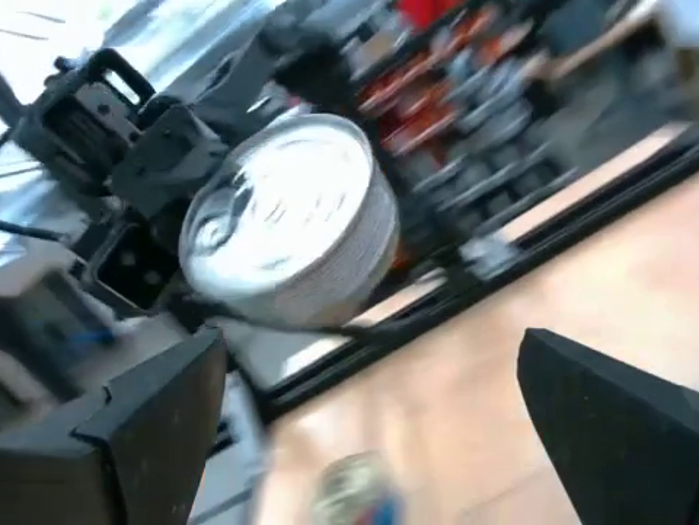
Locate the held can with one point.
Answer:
(286,219)

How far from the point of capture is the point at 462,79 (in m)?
2.05

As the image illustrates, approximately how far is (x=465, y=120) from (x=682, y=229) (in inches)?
65.92

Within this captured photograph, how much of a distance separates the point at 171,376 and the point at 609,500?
2.93 inches

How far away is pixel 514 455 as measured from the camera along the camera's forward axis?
0.41 metres

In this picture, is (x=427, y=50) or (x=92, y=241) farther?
(x=427, y=50)

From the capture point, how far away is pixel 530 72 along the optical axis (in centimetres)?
206.3

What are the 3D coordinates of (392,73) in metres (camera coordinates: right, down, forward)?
(0.186, -0.830, 2.081)

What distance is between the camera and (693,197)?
1.851 feet

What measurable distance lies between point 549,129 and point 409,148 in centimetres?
63.7

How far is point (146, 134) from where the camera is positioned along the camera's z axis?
23.3 centimetres

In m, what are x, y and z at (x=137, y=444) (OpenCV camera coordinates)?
(-0.030, 0.025, 0.064)

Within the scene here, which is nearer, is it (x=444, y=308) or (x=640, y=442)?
(x=640, y=442)

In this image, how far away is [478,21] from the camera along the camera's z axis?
1.99 meters

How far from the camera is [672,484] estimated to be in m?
0.07

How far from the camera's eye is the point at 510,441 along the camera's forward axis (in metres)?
0.43

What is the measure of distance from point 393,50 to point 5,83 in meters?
1.85

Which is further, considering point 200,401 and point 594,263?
point 594,263
